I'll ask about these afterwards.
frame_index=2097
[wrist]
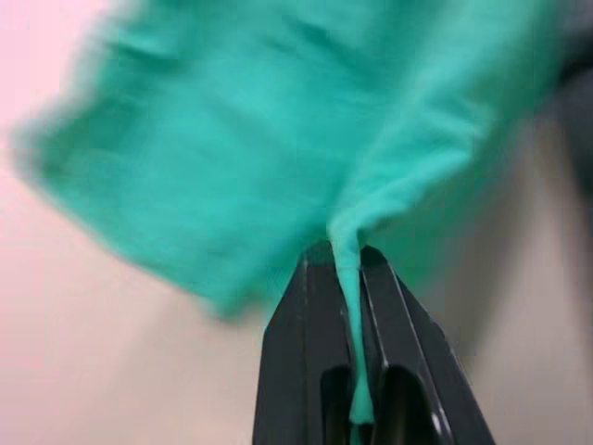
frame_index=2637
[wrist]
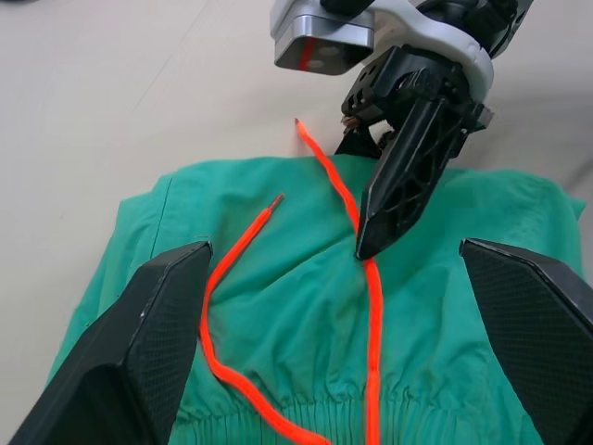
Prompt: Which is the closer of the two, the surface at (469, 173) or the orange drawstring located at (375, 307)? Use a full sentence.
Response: Measured from the camera, the closer of the surface at (469, 173) and the orange drawstring located at (375, 307) is the orange drawstring located at (375, 307).

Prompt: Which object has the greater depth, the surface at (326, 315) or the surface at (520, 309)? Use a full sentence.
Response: Of the surface at (326, 315) and the surface at (520, 309), the camera is farther from the surface at (326, 315).

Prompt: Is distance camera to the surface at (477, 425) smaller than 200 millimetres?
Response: yes

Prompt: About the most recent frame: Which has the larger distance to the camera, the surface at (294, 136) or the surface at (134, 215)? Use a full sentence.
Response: Ranking the surface at (294, 136) and the surface at (134, 215) by depth, the farther comes out as the surface at (294, 136).

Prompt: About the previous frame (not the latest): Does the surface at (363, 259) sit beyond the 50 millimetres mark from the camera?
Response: yes

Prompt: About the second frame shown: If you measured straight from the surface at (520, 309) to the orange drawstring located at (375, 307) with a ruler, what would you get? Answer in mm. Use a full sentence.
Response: The surface at (520, 309) and the orange drawstring located at (375, 307) are 89 millimetres apart.

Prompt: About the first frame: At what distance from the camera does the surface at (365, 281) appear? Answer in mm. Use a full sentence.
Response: The distance from the camera to the surface at (365, 281) is 71 millimetres.

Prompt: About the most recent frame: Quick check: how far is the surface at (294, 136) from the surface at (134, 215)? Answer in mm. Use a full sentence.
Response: The surface at (294, 136) and the surface at (134, 215) are 122 millimetres apart.

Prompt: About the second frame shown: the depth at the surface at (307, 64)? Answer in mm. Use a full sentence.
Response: The surface at (307, 64) has a depth from the camera of 182 millimetres.

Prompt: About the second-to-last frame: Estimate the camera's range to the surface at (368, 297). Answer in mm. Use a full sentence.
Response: Looking through the camera, the surface at (368, 297) is about 69 millimetres away.

